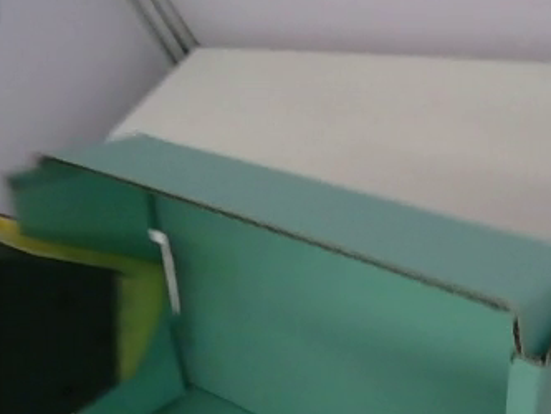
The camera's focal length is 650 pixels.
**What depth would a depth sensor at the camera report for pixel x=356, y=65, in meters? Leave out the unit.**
0.66

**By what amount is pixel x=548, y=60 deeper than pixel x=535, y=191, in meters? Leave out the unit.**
0.09

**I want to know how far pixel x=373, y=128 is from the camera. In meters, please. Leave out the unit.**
0.57

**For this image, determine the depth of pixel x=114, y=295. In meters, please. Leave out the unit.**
0.20

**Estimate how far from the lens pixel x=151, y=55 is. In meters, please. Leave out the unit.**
0.79

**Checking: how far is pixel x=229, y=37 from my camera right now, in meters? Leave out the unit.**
0.76

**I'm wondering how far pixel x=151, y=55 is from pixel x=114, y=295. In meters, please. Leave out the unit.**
0.63

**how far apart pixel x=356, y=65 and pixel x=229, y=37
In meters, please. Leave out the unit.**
0.17

